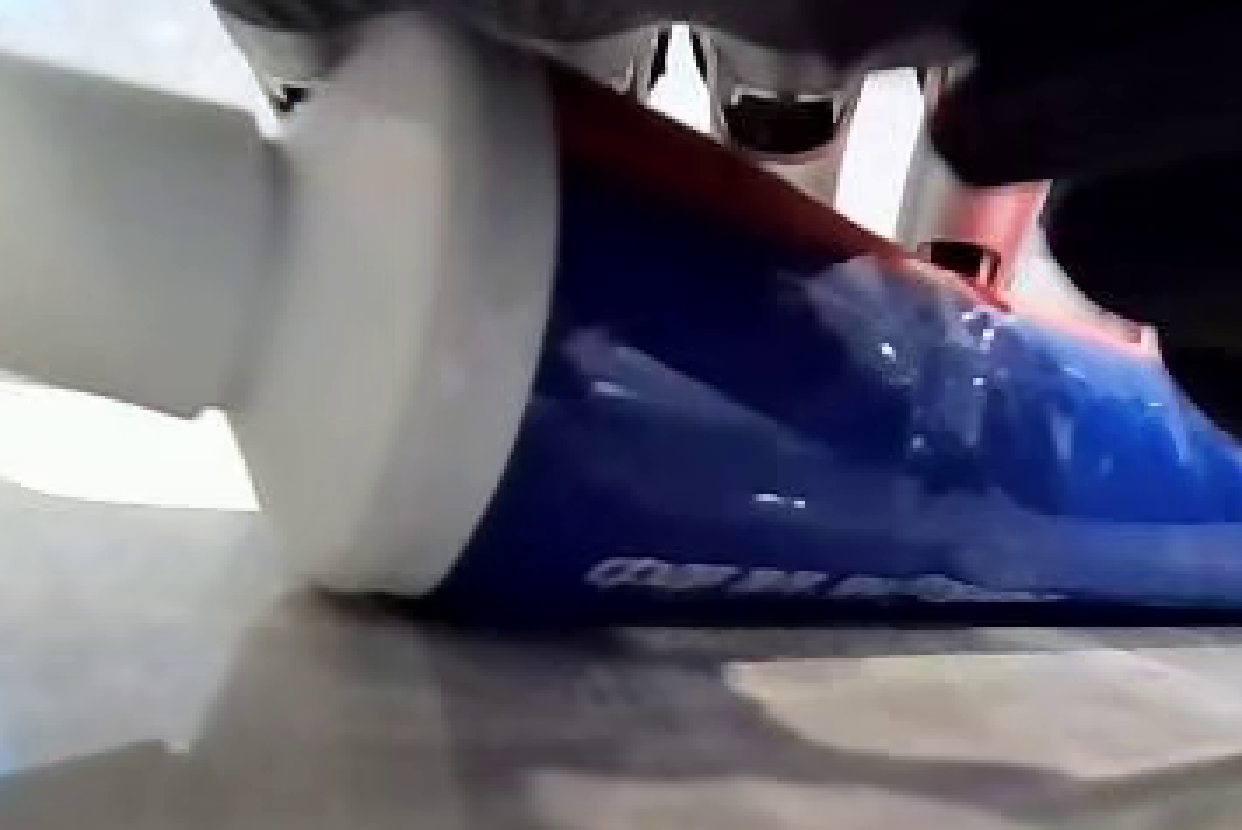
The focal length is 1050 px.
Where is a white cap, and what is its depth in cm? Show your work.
Location: (61, 229)
Edge pixels: (12, 370), (83, 73)
Span in the image = sqrt((83 - 12)^2 + (370 - 73)^2) = 305 px
Real span: about 2.0 cm
Distance = focal length * real span / span in the image = 1050 * 2.0 / 305 = 6.9 cm
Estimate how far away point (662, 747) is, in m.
0.060
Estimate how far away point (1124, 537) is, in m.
0.108
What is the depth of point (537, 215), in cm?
6.6
